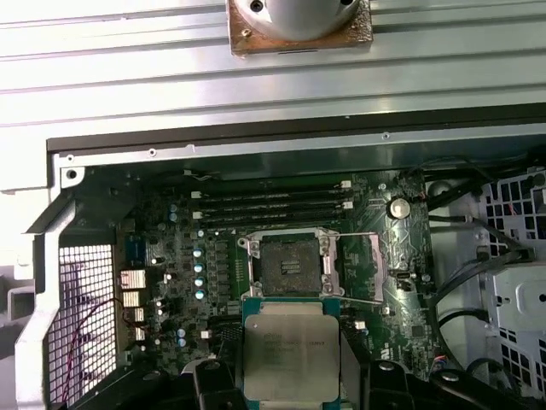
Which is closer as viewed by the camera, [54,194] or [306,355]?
[306,355]

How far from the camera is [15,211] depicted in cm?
20.2

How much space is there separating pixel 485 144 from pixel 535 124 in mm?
82

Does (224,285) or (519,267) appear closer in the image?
(519,267)

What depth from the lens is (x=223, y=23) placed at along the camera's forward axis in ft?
1.24

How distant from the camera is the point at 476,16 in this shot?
0.37 metres

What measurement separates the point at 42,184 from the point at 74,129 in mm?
204

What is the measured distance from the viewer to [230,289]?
33.9cm

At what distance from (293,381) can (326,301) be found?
1.59 inches

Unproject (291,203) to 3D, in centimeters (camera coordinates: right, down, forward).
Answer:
(2.0, -0.5, 34.3)

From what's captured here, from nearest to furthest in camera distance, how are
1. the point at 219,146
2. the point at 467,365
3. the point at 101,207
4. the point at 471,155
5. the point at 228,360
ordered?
the point at 228,360 → the point at 219,146 → the point at 101,207 → the point at 471,155 → the point at 467,365

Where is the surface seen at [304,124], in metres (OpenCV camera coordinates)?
(0.019, -0.049, 0.197)

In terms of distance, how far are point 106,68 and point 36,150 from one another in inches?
8.52

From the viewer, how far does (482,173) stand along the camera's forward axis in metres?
0.33

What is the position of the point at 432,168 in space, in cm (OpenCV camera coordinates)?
(16.9, -4.2, 35.5)

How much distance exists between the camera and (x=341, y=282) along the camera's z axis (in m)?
0.34

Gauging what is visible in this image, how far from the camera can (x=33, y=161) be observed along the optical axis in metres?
0.20

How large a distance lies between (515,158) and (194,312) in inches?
13.82

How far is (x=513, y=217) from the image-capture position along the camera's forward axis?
0.31m

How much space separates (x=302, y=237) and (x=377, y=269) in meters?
0.08

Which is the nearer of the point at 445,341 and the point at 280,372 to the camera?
the point at 280,372

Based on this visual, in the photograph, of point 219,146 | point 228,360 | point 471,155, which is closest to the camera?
point 228,360

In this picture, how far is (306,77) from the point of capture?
373 mm
